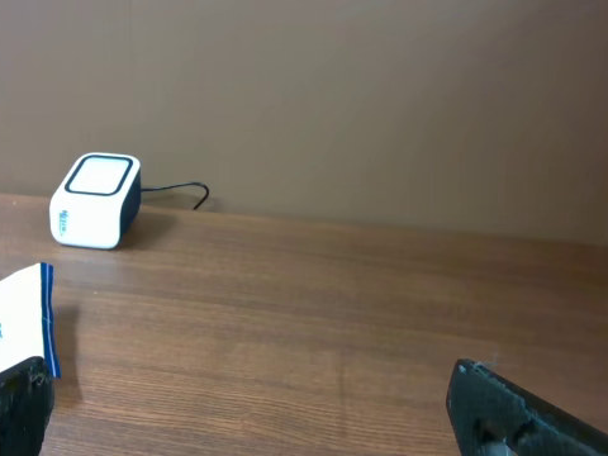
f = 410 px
> If arms enter from the left and right edges of the photo and the nearer arm always does the grasp, should the left arm take the white barcode scanner?
yes
> If the camera image were mistakenly flipped horizontally, would the white barcode scanner appear to the left or right of the gripper?
right
